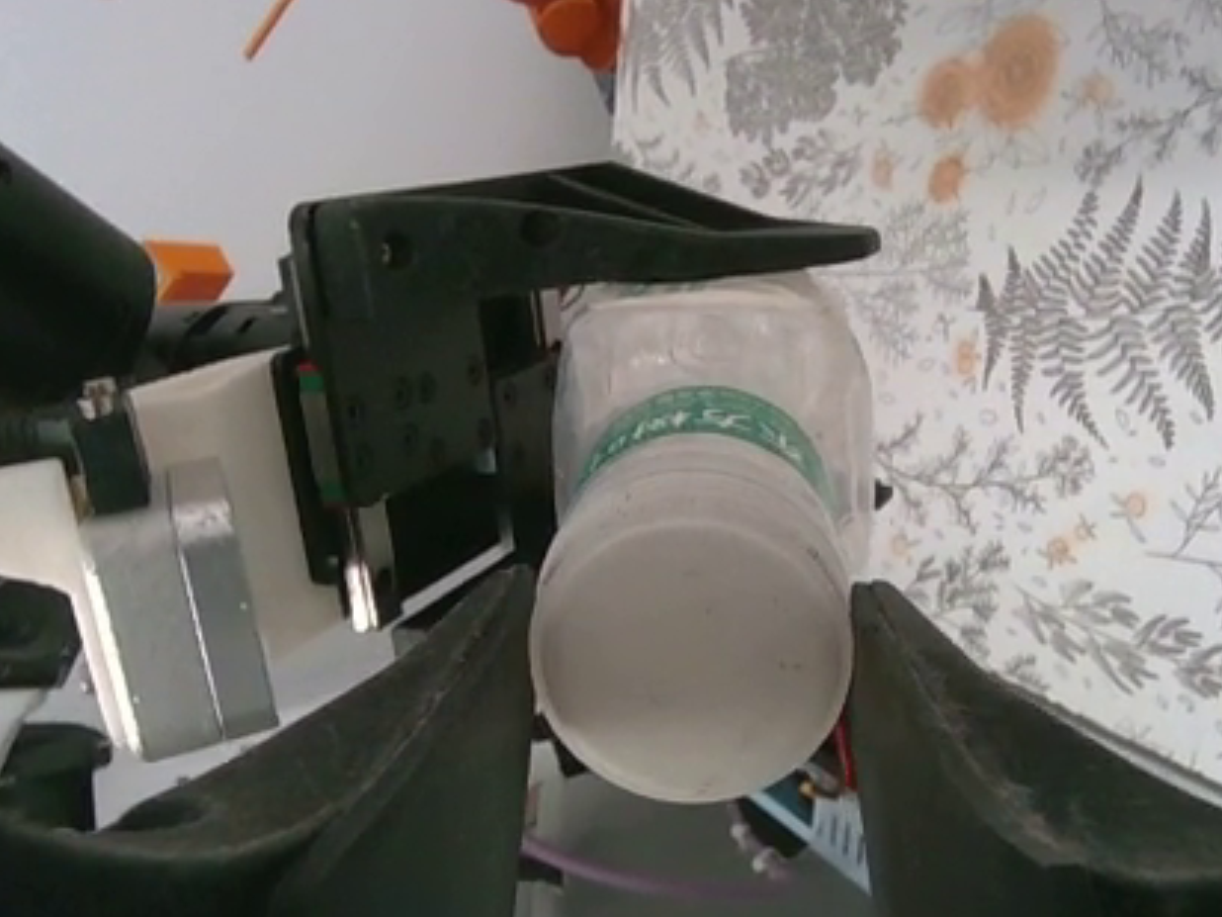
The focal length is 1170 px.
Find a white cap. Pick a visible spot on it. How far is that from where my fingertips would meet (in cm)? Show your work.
Where the fingertips would meet: at (695, 600), depth ≈ 14.9 cm
White cap: at (692, 639), depth ≈ 13.7 cm
Forward = object depth - fingertip depth = 13.7 - 14.9 = -1.2 cm
Right of the fingertips ≈ 0.0 cm
Down from the fingertips ≈ 0.3 cm
Straight-line distance = sqrt(forward^2 + right^2 + down^2) = sqrt((-1.2)^2 + 0.0^2 + 0.3^2) = 1.2 cm
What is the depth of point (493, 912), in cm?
11.9
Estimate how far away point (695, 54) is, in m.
0.701
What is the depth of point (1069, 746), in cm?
9.0
